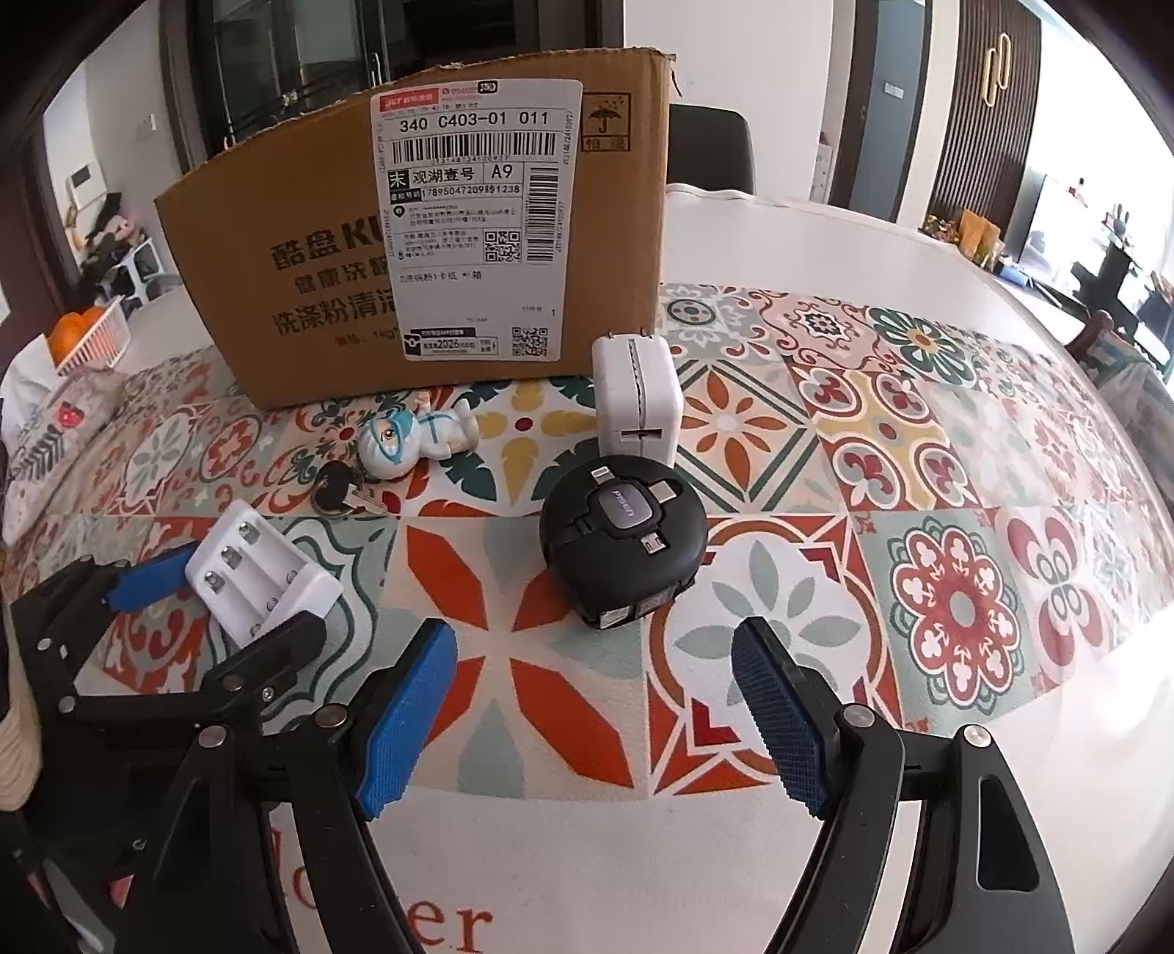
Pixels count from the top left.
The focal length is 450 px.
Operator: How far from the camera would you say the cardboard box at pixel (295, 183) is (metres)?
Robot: ~0.114 metres
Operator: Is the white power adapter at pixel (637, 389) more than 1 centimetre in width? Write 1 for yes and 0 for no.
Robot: 1
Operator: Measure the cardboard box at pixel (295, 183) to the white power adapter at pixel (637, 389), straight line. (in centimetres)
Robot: ~16.1 centimetres
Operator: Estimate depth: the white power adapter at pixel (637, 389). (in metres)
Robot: ~0.144 metres
